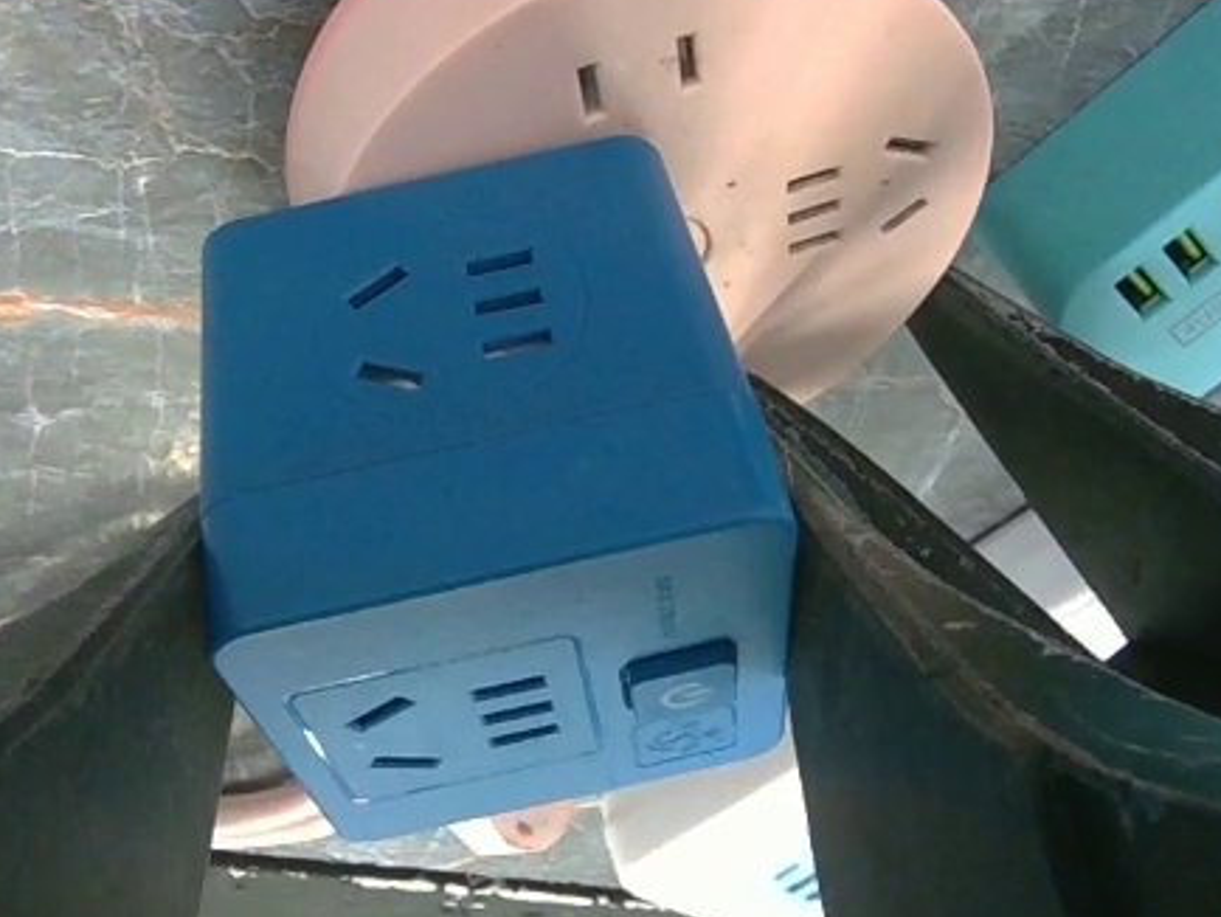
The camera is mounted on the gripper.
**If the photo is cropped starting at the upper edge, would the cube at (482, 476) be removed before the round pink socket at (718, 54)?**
no

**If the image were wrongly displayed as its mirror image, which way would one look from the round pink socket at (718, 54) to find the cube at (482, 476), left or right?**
right

